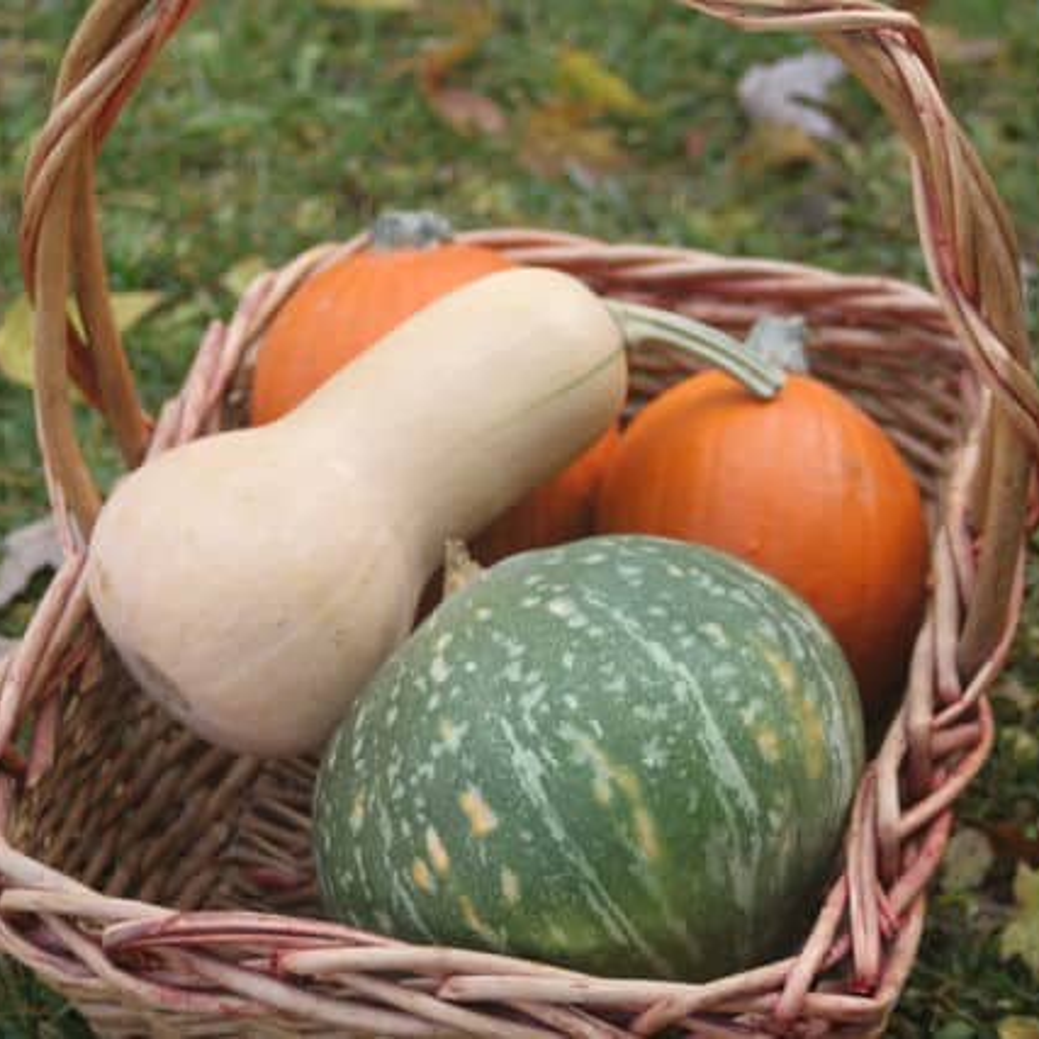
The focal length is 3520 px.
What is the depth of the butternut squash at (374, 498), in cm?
138.9
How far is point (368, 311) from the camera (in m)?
1.540
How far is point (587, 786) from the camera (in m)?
1.292
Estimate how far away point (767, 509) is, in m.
1.489
